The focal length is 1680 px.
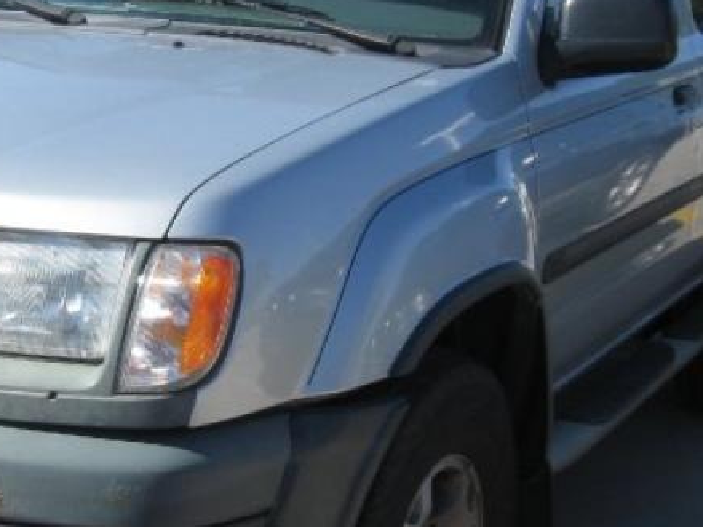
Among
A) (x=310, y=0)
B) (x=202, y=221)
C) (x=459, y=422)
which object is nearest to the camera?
(x=202, y=221)

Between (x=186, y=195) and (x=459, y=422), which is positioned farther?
(x=459, y=422)

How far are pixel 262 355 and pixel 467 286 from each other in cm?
65

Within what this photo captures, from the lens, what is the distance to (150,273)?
8.87 ft

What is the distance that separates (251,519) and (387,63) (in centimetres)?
127

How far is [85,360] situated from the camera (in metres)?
2.71

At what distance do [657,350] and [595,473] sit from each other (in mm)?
723

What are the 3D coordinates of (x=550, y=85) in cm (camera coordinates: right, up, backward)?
(45, 41, -389)

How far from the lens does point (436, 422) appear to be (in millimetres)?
3150

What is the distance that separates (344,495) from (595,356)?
177 cm

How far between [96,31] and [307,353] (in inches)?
55.1

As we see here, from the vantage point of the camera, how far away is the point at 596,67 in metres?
3.94

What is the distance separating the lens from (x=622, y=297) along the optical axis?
462 cm

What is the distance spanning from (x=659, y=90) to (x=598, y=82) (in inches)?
19.8

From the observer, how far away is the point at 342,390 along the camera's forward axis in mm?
2912

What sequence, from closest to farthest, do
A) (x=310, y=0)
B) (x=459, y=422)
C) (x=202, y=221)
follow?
(x=202, y=221) → (x=459, y=422) → (x=310, y=0)

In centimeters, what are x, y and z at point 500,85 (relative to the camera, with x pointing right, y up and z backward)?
(32, 39, -368)

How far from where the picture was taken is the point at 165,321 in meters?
2.70

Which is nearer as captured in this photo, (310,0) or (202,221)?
(202,221)

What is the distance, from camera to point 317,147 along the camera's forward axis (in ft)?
9.87

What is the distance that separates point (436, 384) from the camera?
316 cm

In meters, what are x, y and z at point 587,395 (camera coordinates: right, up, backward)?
(0.62, -0.35, -4.54)
